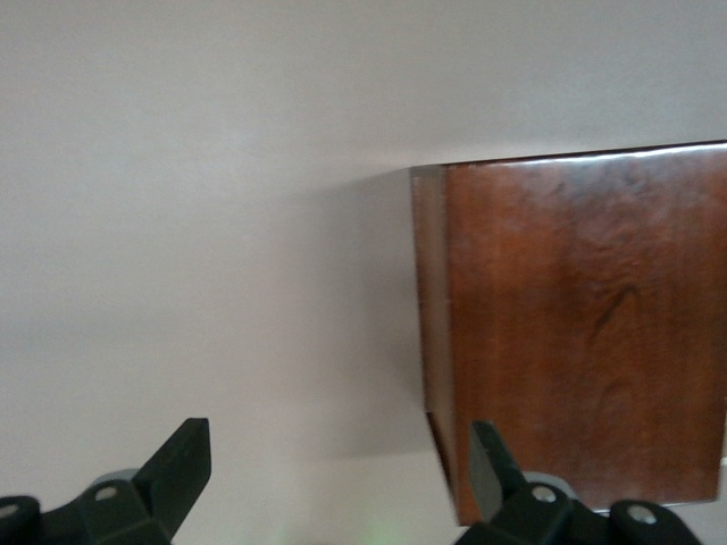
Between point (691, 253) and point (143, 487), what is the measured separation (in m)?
0.427

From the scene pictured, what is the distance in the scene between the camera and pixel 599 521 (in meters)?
0.102

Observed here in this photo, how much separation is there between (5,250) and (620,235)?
70.7 cm

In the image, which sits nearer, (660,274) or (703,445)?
(660,274)

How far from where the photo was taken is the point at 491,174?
0.352 meters

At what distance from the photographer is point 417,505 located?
0.668 metres

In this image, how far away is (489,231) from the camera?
0.361 meters

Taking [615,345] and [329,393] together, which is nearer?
[615,345]

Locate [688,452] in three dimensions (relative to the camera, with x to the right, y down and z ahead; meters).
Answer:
(0.306, 0.167, 0.415)

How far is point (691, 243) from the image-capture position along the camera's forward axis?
368mm

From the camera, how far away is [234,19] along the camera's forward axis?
1.674 ft

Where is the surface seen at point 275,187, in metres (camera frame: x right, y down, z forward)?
(-0.116, -0.113, 0.555)

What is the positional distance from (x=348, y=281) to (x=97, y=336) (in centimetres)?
35.0

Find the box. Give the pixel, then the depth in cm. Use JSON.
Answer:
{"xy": [579, 329], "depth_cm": 38.3}

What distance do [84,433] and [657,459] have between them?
2.342ft

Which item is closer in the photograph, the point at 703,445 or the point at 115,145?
the point at 703,445

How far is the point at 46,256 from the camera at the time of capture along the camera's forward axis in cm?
56.6

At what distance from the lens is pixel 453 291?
1.221 ft
